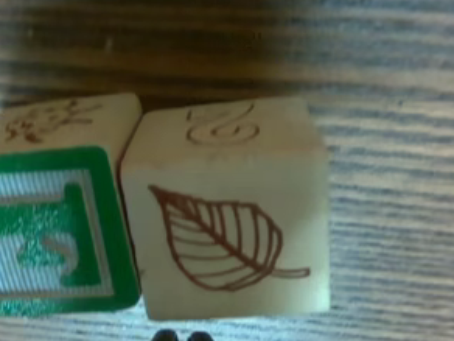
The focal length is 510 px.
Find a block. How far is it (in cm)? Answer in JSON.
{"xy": [224, 167], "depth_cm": 7.3}
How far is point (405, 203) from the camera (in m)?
0.10
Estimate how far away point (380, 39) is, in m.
0.09
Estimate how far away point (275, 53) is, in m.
0.10
